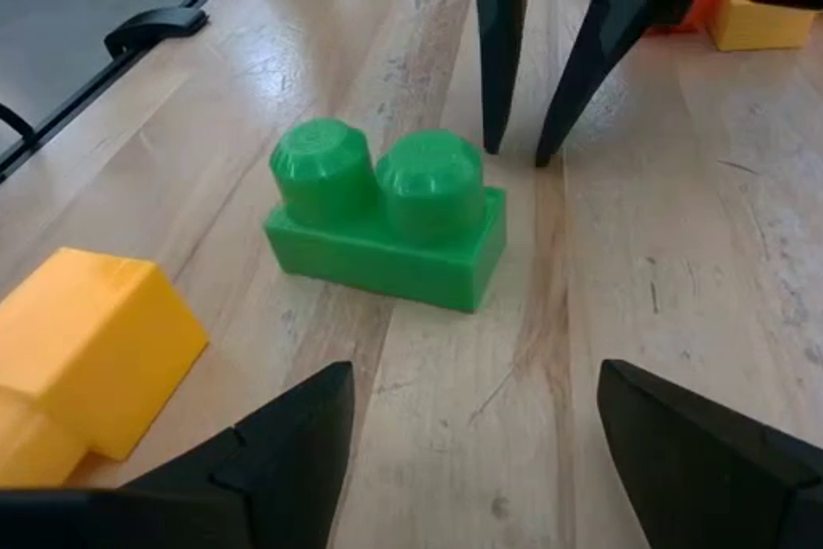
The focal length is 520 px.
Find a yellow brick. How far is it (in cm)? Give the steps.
Pixel: (89, 344)
Edges: (12, 293), (166, 400)
Apparent size = √((166 - 12)² + (400 - 293)²) = 188 px
Actual size ≈ 4.2 cm
Distance = focal length · actual size / apparent size = 520 · 4.2 / 188 = 11.6 cm
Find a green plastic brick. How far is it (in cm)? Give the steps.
Pixel: (392, 230)
Edges: (369, 290), (399, 140)
Apparent size = √((399 - 369)² + (290 - 140)²) = 153 px
Actual size ≈ 4.2 cm
Distance = focal length · actual size / apparent size = 520 · 4.2 / 153 = 14.3 cm
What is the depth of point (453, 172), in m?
0.122
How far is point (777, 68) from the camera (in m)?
0.206
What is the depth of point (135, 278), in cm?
12.0
